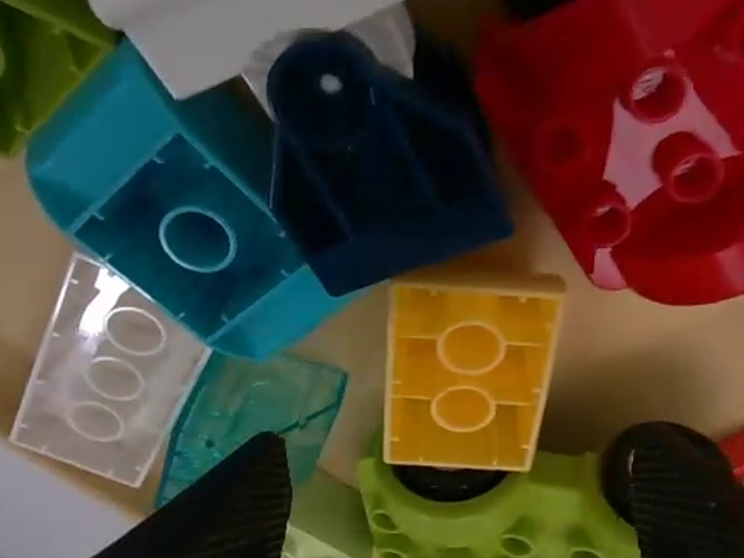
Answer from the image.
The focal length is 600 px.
The camera sees the teal block seen at x=187, y=230 at a depth of 10.2 centimeters.
The orange-yellow block seen at x=470, y=373 measures 3.3 centimeters across.
The depth of the orange-yellow block seen at x=470, y=373 is 12.1 centimeters.
